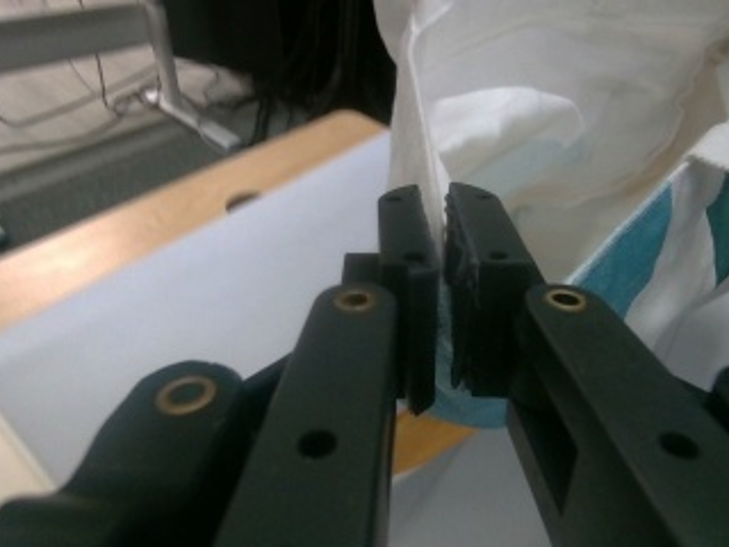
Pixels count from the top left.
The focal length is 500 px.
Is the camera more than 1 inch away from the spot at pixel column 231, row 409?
Yes.

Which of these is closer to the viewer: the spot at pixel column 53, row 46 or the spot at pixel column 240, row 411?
The spot at pixel column 240, row 411.

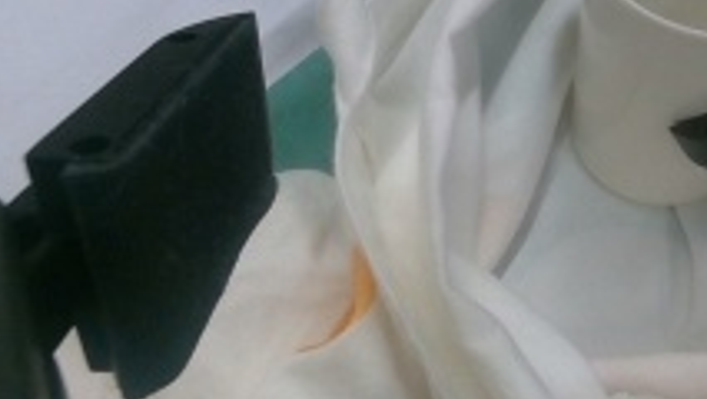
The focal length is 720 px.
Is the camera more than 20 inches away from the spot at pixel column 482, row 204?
No.

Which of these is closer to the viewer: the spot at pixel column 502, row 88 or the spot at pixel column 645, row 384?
The spot at pixel column 645, row 384.

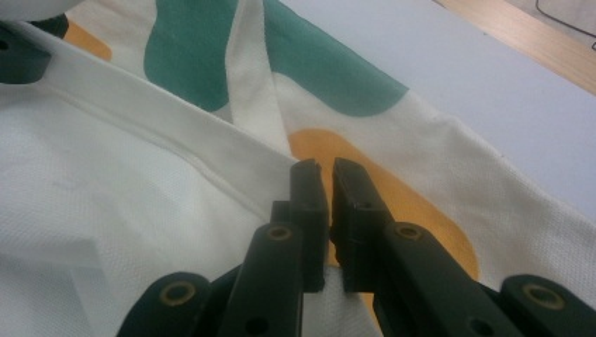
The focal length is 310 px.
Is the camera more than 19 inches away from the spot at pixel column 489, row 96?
No.

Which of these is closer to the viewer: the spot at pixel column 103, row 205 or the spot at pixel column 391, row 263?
The spot at pixel column 391, row 263.

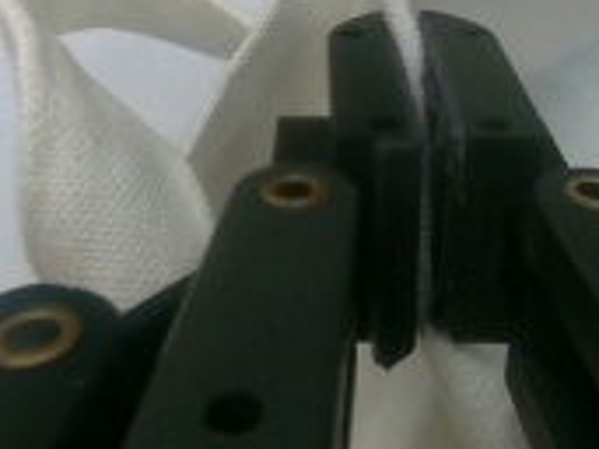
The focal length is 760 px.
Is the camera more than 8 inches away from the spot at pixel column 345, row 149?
No.

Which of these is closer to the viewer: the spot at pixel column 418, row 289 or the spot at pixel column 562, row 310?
The spot at pixel column 562, row 310.

